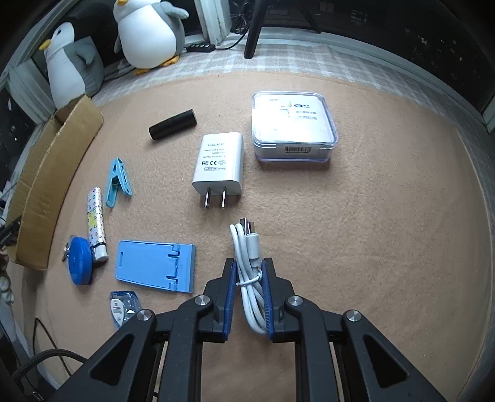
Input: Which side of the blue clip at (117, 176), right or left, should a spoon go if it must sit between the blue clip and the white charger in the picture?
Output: right
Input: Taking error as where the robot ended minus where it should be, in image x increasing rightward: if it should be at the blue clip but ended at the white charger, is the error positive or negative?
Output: positive
